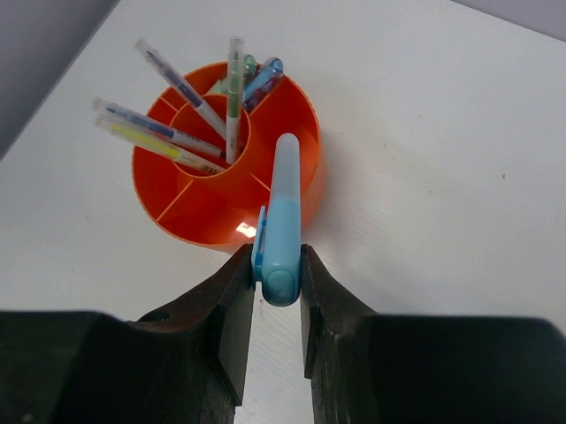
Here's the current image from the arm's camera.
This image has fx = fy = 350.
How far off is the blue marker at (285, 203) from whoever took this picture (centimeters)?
Roughly 15.7 cm
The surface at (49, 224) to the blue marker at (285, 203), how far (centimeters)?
Roughly 35.2 cm
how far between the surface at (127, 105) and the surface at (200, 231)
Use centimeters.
Roughly 20.5 cm
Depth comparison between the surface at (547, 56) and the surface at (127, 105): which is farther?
The surface at (127, 105)
